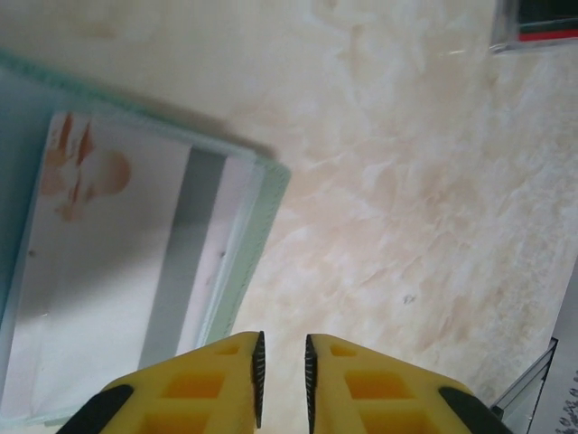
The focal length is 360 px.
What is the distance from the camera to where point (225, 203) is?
126 millimetres

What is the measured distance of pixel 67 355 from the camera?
108 millimetres

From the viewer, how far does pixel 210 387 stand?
0.07m

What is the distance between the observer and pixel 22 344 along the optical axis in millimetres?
99

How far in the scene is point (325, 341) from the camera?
3.30 inches

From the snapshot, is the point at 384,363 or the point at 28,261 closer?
the point at 384,363

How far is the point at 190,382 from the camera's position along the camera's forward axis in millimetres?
70

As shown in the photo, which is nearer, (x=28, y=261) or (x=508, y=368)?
(x=28, y=261)

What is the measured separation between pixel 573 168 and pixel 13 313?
1.634 feet

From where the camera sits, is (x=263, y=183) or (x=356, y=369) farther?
(x=263, y=183)

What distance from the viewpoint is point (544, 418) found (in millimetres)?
611

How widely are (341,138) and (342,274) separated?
71 millimetres

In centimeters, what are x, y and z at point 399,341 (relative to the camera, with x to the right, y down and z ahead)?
(8.1, 8.5, 24.7)

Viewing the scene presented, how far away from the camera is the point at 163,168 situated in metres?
0.11

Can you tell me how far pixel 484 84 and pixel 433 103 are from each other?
5.8 cm

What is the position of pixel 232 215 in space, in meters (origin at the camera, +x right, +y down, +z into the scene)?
(-0.019, -0.002, 0.132)

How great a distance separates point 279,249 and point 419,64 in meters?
0.12
